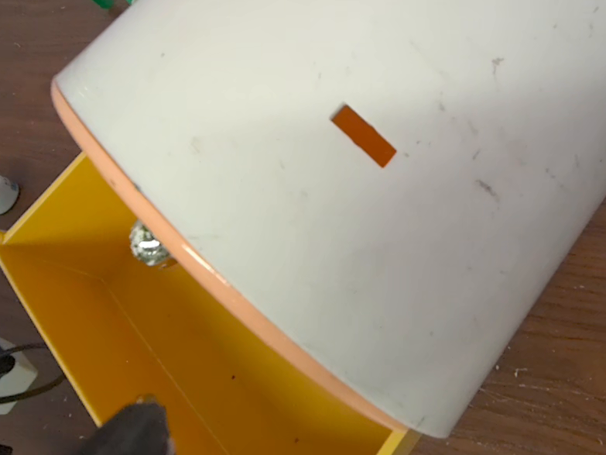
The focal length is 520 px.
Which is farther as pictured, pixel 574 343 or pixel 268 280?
pixel 574 343

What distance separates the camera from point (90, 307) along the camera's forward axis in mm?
330

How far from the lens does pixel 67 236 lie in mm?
329

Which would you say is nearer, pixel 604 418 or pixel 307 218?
pixel 307 218

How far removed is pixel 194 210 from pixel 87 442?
81 mm

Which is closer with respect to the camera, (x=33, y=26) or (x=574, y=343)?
(x=574, y=343)

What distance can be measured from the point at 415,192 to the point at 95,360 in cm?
20.1

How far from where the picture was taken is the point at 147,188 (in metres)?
0.173

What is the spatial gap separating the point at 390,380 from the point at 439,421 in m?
0.038

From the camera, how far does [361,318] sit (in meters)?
0.168

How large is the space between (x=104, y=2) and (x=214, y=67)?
51.7 cm

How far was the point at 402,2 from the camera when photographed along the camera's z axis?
16.1 centimetres

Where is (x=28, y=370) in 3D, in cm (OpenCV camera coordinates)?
(-16.9, 7.9, 37.7)

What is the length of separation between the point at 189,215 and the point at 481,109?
0.098m

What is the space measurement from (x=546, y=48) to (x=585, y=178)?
5.5 centimetres

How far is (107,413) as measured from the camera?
26.8cm

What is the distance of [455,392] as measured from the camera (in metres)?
0.201

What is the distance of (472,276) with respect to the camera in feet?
0.581

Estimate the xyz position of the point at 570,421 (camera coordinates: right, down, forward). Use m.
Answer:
(0.170, 0.112, 0.327)

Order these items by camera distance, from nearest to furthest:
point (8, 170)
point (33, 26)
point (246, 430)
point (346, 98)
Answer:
point (346, 98) < point (246, 430) < point (8, 170) < point (33, 26)

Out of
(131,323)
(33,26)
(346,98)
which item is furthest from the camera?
(33,26)

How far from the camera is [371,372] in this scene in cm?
17.4

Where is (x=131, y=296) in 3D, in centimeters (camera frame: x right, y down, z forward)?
(-10.4, 3.7, 36.0)
